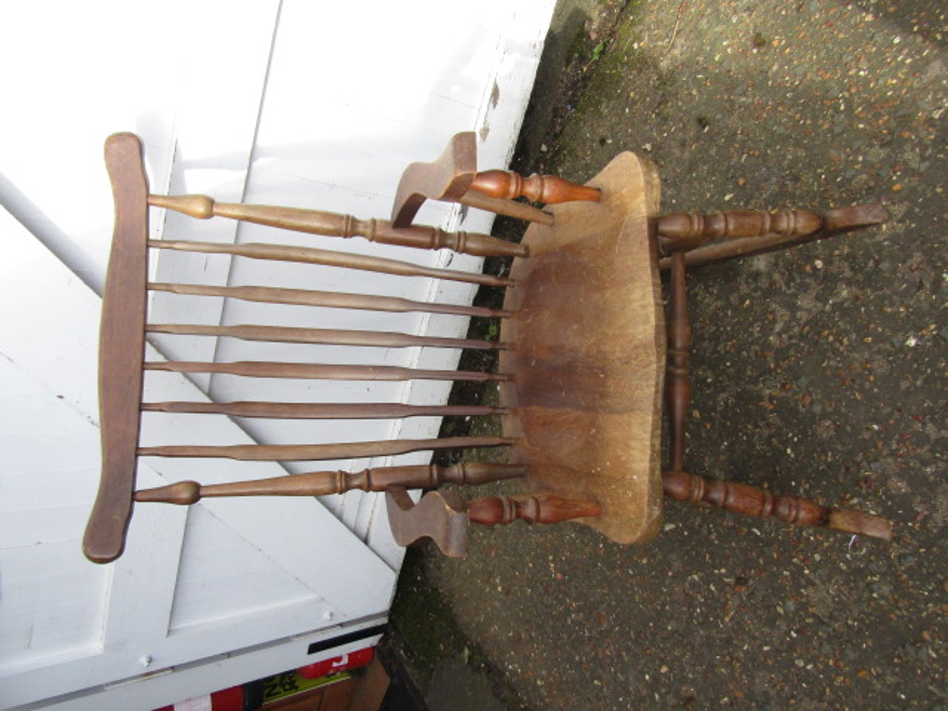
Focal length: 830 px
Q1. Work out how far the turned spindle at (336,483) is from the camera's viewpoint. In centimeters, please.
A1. about 104.7 cm

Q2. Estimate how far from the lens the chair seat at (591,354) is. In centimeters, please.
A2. about 109.0 cm

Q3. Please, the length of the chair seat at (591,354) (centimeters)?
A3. about 48.2 cm

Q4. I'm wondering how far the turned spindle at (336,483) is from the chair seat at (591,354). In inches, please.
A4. about 14.6 in

